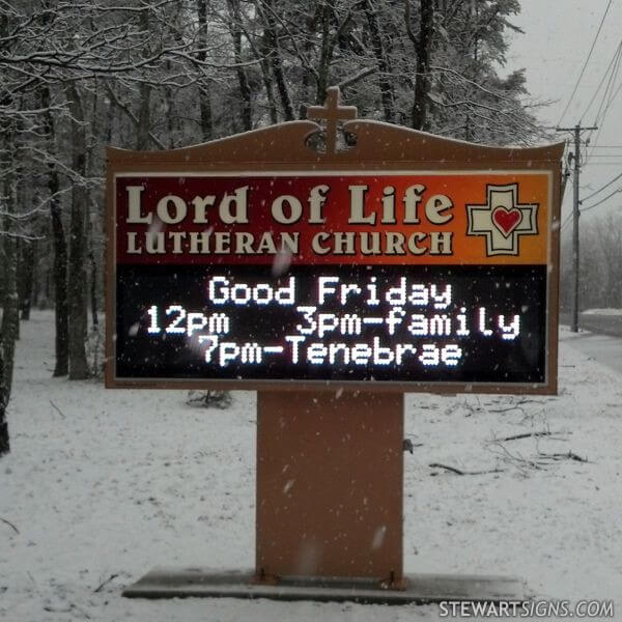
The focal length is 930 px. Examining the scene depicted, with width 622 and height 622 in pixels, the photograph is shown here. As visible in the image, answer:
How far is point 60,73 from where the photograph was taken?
9.55 meters

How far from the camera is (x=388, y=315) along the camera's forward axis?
5.48m

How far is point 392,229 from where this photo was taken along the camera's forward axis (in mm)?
5562

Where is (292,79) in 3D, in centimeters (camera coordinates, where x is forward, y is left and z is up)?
(1948, 38, 487)

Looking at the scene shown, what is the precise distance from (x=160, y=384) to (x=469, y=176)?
2.25m

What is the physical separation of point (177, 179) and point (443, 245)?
167cm

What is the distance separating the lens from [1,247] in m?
17.9

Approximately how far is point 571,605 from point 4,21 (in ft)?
34.9

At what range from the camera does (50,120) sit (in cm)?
1975

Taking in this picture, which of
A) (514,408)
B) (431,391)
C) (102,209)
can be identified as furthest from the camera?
(102,209)

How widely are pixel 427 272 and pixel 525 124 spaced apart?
12.0 metres

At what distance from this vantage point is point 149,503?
8586 millimetres

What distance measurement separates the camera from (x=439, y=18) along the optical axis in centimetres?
1605

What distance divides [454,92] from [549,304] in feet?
39.8

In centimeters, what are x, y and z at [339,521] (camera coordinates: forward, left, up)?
(592, -18, -135)

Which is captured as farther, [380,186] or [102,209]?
[102,209]

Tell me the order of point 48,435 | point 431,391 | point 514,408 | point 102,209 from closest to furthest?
1. point 431,391
2. point 48,435
3. point 514,408
4. point 102,209

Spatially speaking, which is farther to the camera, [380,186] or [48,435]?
[48,435]

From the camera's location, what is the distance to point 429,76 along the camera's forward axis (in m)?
13.3

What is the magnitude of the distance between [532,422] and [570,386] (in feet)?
19.7

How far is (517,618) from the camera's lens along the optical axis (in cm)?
553

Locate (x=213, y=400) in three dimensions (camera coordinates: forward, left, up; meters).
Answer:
(15.82, 1.67, -1.53)

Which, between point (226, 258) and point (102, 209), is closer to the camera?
point (226, 258)
